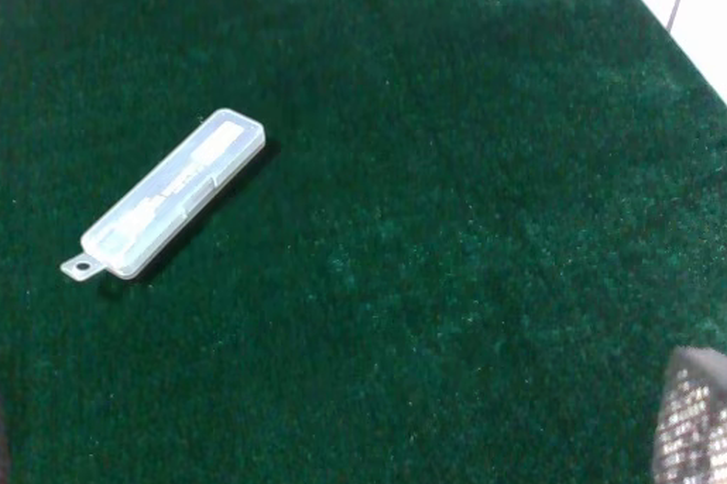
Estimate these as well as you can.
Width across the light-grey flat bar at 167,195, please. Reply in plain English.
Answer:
Best guess: 1.5 in.
